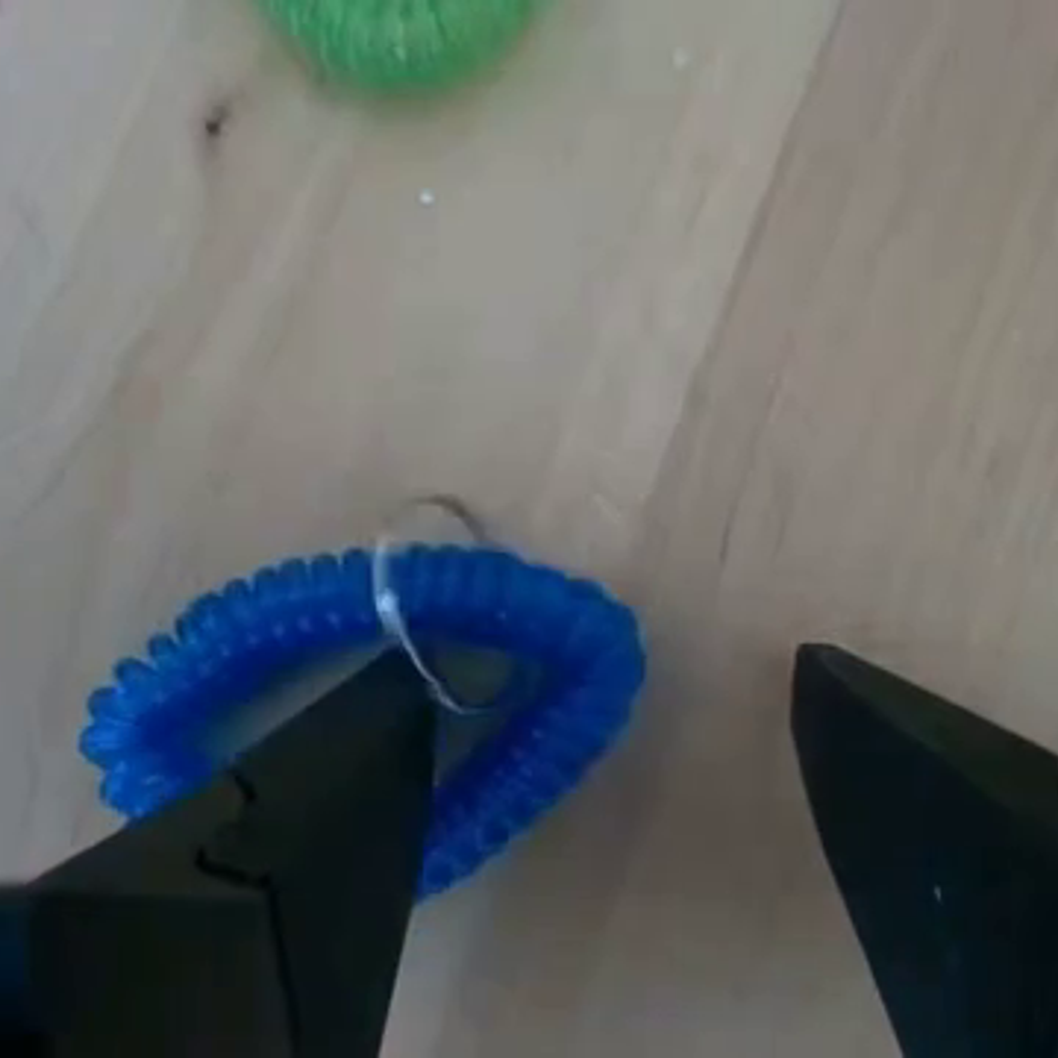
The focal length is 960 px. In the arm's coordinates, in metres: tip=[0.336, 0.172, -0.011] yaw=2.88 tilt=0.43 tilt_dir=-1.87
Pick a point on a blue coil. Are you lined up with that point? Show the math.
Blue coil: pixel (486, 601)
Where the gripper would land: (629, 686)
Error right in the image ≈ -0.016 m
Error up in the image ≈ 0.009 m
Image right, in the arm's axes = (cos(yaw), sin(yaw)) = (cos(2.88), sin(2.88)) = (-0.966, 0.259)
Image up, in the arm's axes = (-sin(yaw), cos(yaw)) = (-0.259, -0.966)
Move = error right × image right + error up × image up = -0.016 × (-0.966, 0.259) + 0.009 × (-0.259, -0.966) = (0.013, -0.013) m
Goal = tip + move = (0.336, 0.172) + (0.013, -0.013) = (0.349, 0.159) m
Length of the move = √(0.013² + (-0.013)²) = 0.018 m
Lined up (within 0.02 m)? 0.018 < 0.02, so yes
